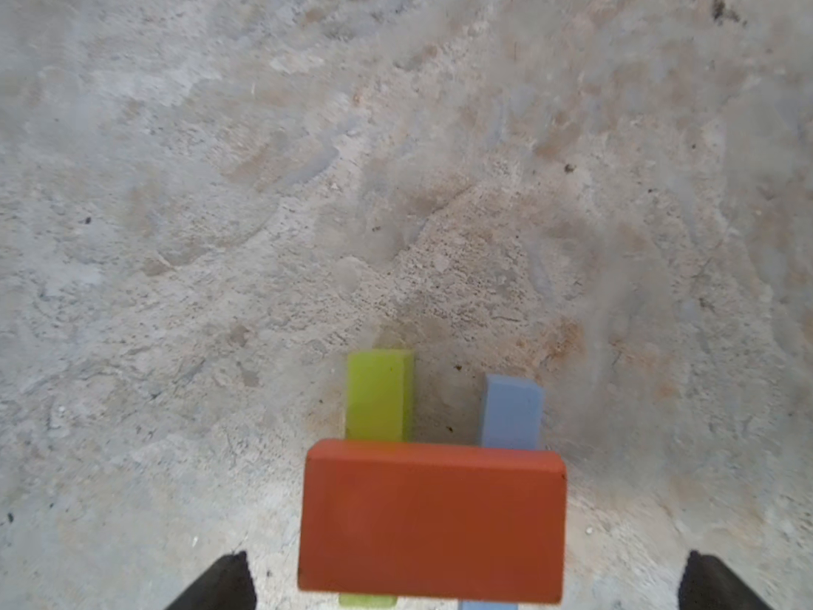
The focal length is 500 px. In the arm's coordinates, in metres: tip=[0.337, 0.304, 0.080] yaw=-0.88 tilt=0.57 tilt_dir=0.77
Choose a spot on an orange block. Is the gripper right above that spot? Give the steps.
Orange block: pixel (433, 518)
Going straight down, the gripper lands at: (461, 553)
Gap right in the image: about -0.006 m
Gap up in the image: about 0.007 m
Image right, in the arm's axes = (cos(yaw), sin(yaw)) = (cos(-0.88), sin(-0.88)) = (0.637, -0.771)
Image up, in the arm's axes = (-sin(yaw), cos(yaw)) = (0.771, 0.637)
Move = gap right * image right + gap up * image up = -0.006 * (0.637, -0.771) + 0.007 * (0.771, 0.637) = (0.002, 0.009) m
Target = tip + move = (0.337, 0.304) + (0.002, 0.009) = (0.339, 0.313) m
Length of the move = sqrt(0.002^2 + 0.009^2) = 0.009 m
Lined up (within 0.02 m)? 0.009 < 0.02, so yes
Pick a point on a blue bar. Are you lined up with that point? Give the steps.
Blue bar: pixel (513, 411)
Going straight down, the gripper lands at: (461, 553)
Gap right in the image: about 0.013 m
Gap up in the image: about 0.027 m
Image right, in the arm's axes = (cos(yaw), sin(yaw)) = (cos(-0.88), sin(-0.88)) = (0.637, -0.771)
Image up, in the arm's axes = (-sin(yaw), cos(yaw)) = (0.771, 0.637)
Move = gap right * image right + gap up * image up = 0.013 * (0.637, -0.771) + 0.027 * (0.771, 0.637) = (0.029, 0.007) m
Target = tip + move = (0.337, 0.304) + (0.029, 0.007) = (0.366, 0.311) m
Length of the move = sqrt(0.029^2 + 0.007^2) = 0.030 m
Lined up (within 0.02 m)? 0.030 >= 0.02, so no
